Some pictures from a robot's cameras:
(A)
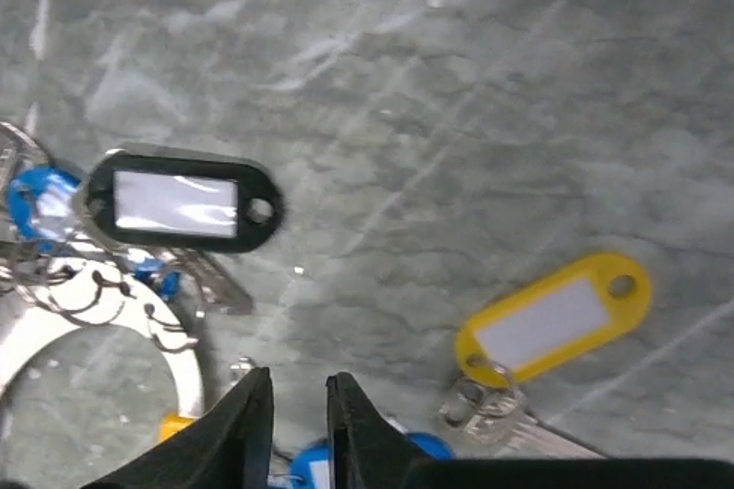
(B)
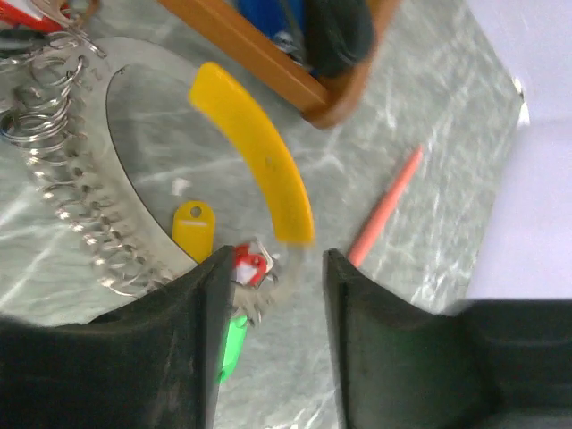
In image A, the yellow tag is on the right.
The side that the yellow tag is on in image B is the left.
